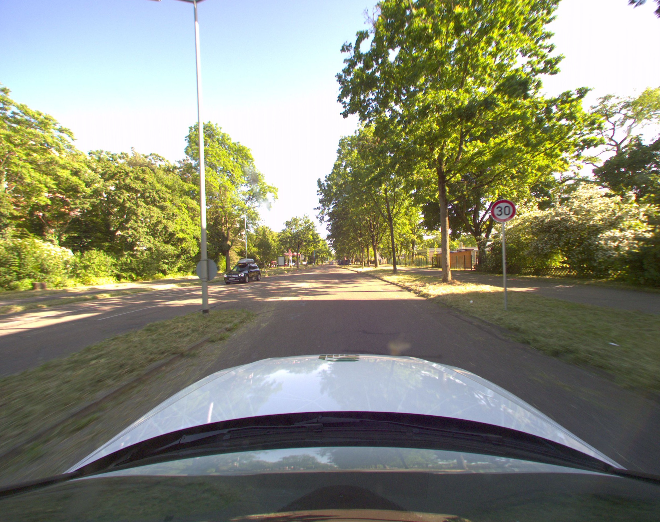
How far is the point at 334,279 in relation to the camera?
2109 cm

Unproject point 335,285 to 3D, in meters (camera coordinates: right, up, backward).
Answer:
(0.37, -1.51, -15.83)

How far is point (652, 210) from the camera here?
10705mm

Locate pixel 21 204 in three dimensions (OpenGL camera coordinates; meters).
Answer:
(-28.84, 5.17, -24.06)

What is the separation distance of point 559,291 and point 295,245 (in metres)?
64.0

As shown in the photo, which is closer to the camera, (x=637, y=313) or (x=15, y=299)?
(x=637, y=313)

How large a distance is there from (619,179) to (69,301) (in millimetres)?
39304

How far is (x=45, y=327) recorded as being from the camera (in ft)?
23.4

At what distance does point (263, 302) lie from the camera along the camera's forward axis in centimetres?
952

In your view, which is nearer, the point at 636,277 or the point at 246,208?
the point at 636,277

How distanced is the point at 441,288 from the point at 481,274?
981cm

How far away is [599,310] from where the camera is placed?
5.62 m

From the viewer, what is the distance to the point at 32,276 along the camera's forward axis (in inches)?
727

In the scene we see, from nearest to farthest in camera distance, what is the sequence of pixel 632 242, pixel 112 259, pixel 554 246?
pixel 632 242 → pixel 554 246 → pixel 112 259

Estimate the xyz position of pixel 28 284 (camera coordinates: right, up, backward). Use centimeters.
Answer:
(-2097, -161, -1789)

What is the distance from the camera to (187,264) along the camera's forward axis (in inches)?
1314

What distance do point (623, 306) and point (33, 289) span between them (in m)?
28.6

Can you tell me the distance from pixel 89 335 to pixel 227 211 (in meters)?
34.6

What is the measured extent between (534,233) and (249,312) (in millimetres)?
14898

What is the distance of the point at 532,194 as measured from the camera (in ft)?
68.2

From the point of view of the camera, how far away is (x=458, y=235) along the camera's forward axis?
28.7 metres

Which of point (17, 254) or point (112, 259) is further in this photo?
point (112, 259)

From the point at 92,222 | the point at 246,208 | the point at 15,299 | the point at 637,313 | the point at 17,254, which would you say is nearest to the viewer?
the point at 637,313
